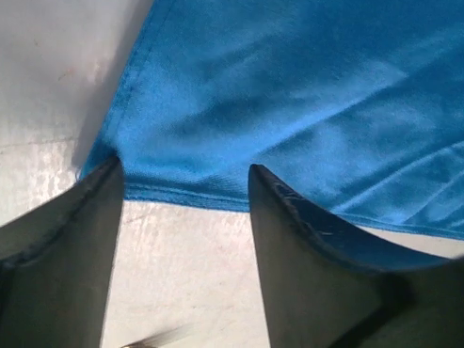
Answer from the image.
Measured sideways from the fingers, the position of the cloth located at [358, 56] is 0.066m right.
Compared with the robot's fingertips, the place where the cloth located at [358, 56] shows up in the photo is higher.
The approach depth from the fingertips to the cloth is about 0.034m.
